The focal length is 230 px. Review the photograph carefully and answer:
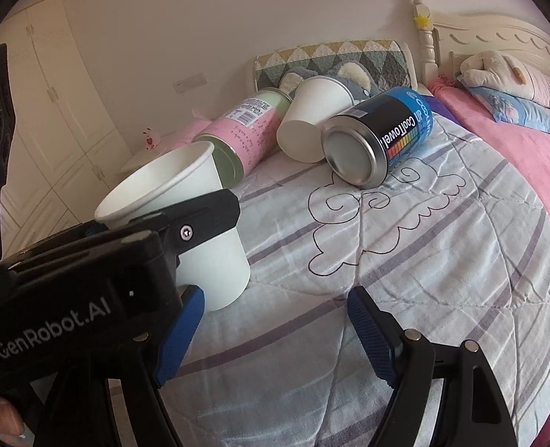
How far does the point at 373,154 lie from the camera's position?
0.470ft

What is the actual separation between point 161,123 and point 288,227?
1.677m

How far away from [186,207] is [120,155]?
2.102 meters

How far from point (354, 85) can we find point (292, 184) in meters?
0.710

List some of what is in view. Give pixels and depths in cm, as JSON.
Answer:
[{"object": "striped quilt", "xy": [409, 272], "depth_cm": 11.5}]

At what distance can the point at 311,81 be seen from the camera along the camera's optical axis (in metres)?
0.221

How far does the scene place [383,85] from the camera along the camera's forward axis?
700mm

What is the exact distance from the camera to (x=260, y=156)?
0.762 ft

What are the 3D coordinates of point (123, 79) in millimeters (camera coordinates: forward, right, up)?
(1162, -1106, 1065)

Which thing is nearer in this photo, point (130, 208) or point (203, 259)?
point (130, 208)

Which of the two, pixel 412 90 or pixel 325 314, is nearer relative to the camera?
pixel 325 314

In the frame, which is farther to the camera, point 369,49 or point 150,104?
point 150,104

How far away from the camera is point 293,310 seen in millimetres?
123

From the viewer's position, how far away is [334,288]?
125mm

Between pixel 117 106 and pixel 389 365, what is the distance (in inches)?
82.39

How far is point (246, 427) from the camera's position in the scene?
79 millimetres

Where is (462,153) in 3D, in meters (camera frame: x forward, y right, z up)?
(0.172, 0.195, 0.075)

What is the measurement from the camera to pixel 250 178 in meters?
0.234
